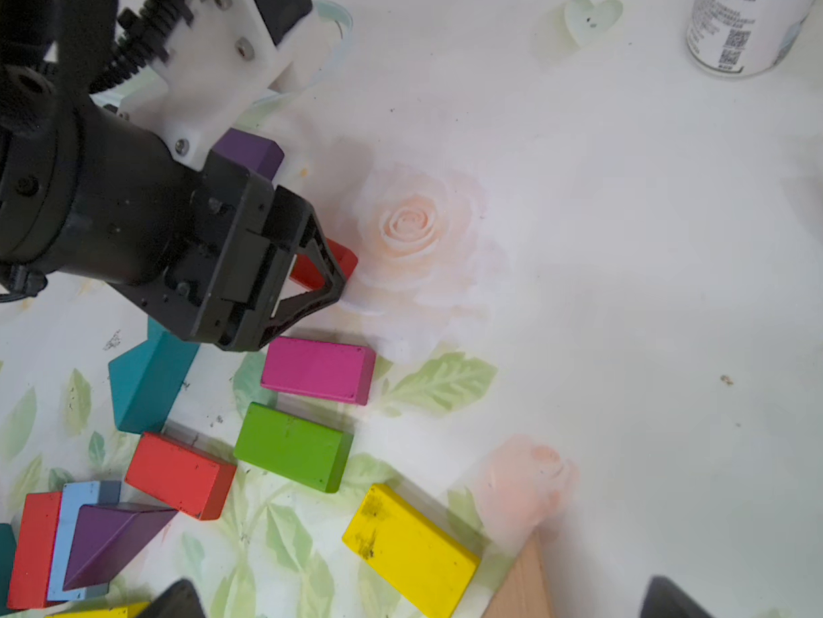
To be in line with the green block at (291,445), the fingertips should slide 0.07 meters left.
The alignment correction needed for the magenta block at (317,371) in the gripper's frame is 0.06 meters left and 0.04 meters down.
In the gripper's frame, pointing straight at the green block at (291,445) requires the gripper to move down.
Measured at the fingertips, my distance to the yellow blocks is 0.12 meters.
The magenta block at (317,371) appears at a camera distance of 0.24 meters.
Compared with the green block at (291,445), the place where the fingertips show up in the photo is lower.
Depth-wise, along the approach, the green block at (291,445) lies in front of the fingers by 0.13 meters.
